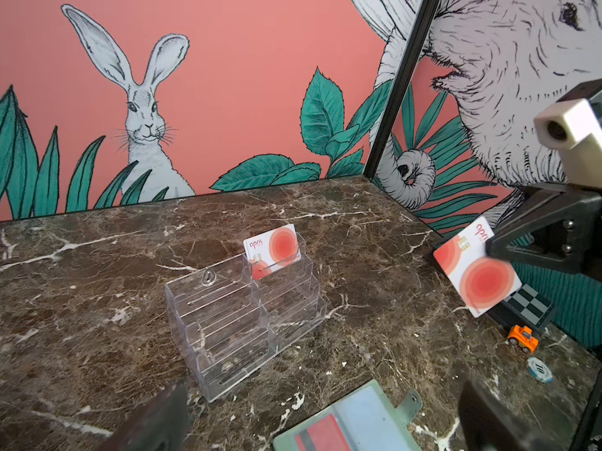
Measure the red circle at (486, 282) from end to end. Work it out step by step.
True size ≈ 4.8 cm
Opposite edges: (475, 308), (496, 260)
Apparent size = √((496 − 475)² + (308 − 260)²) = 52 px
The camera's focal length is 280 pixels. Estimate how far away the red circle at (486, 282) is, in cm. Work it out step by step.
Distance from the camera = focal length × true size / apparent size = 280 × 4.8 / 52 = 25.8 cm
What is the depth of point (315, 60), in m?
0.648
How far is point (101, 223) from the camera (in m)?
0.487
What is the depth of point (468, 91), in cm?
70.2
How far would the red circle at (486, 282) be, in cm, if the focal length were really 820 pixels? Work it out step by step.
Distance from the camera = focal length × true size / apparent size = 820 × 4.8 / 52 = 75.7 cm
